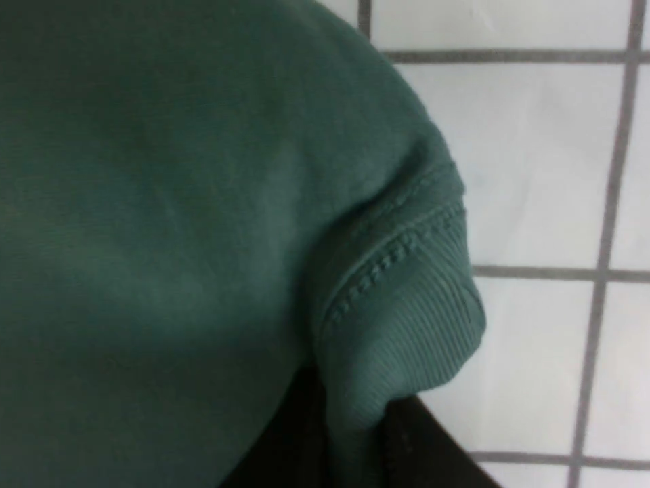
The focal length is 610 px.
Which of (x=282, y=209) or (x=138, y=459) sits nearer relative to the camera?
(x=282, y=209)

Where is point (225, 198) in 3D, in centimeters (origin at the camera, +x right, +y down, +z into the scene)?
(-1.9, -0.9, 11.6)

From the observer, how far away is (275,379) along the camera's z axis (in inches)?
5.04

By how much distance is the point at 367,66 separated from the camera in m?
0.111

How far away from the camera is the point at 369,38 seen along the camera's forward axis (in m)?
0.119

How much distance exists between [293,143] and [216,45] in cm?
2.1

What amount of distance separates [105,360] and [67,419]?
1.7 centimetres

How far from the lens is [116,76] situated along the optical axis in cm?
11.2

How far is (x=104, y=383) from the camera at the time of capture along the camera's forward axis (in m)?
0.130

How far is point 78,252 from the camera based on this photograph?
12.2cm

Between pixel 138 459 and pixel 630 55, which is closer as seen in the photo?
pixel 630 55

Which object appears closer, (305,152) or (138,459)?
(305,152)

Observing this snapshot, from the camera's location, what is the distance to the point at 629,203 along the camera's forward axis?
120 millimetres

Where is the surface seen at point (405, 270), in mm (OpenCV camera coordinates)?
(14, 5, 104)

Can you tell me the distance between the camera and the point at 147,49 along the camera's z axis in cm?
11.0

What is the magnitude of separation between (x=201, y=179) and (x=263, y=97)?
0.019 metres

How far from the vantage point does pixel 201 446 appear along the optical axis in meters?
0.135

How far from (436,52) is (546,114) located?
0.080 ft

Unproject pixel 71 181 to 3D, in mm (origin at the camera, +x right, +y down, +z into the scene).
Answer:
(-48, -12, 118)

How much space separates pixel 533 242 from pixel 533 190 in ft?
0.035

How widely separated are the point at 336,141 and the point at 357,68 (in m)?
0.014
